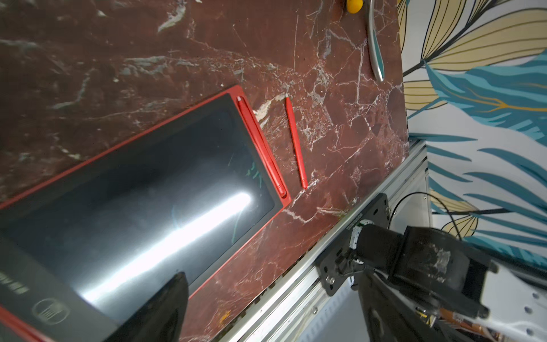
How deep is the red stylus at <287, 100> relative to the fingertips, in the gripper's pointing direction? 18.1 cm
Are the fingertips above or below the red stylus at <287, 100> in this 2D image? below
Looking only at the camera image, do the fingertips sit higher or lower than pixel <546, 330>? higher
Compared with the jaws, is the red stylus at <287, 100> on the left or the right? right
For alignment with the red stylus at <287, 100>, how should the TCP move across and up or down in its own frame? 1.8 cm right, 5.4 cm up
